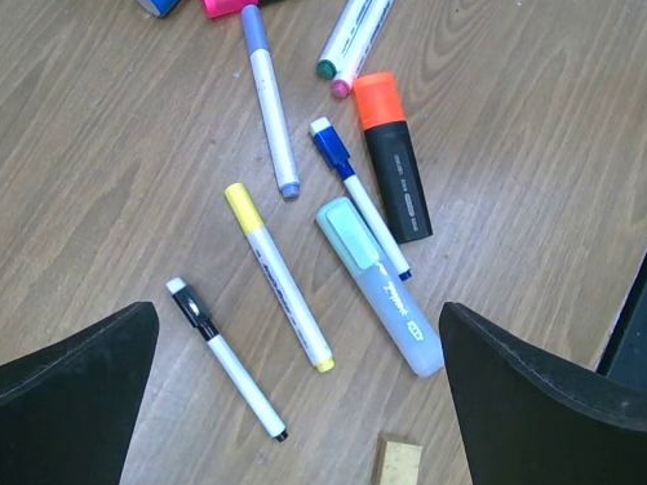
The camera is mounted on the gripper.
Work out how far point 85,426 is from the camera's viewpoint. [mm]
105

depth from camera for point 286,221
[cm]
31.0

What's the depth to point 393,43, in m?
0.335

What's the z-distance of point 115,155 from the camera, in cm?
30.2

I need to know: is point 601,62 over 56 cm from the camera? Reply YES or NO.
NO.

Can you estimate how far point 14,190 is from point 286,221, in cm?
16.0

